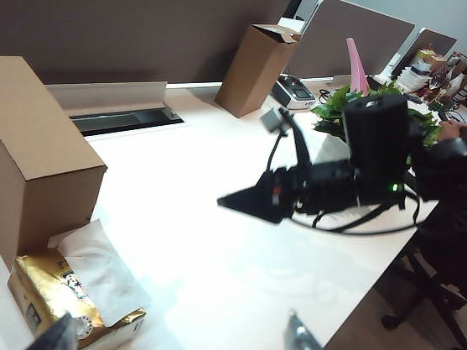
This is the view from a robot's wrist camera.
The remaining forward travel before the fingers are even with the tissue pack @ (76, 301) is 23.5 cm.
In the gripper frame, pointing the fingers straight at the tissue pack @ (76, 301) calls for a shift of 14.7 cm left and 24.6 cm down.
